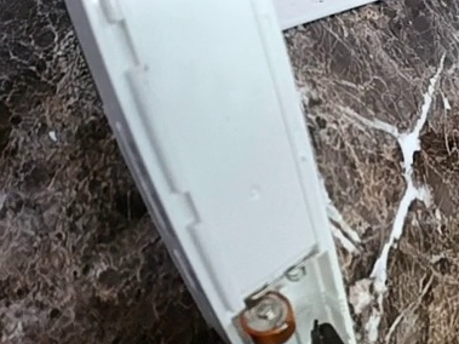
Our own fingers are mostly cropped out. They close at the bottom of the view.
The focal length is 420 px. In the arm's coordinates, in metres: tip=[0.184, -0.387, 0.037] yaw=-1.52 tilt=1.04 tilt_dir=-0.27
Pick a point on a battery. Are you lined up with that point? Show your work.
Battery: pixel (268, 321)
Spot straight below the gripper: (266, 342)
Error right in the image ≈ -0.013 m
Error up in the image ≈ 0.005 m
Image right, in the arm's axes = (cos(yaw), sin(yaw)) = (cos(-1.52), sin(-1.52)) = (0.051, -0.999)
Image up, in the arm's axes = (-sin(yaw), cos(yaw)) = (0.999, 0.051)
Move = error right · image right + error up · image up = -0.013 · (0.051, -0.999) + 0.005 · (0.999, 0.051) = (0.004, 0.013) m
Goal = tip + move = (0.184, -0.387) + (0.004, 0.013) = (0.188, -0.374) m
Length of the move = √(0.004² + 0.013²) = 0.014 m
Lined up (within 0.02 m)? 0.014 < 0.02, so yes
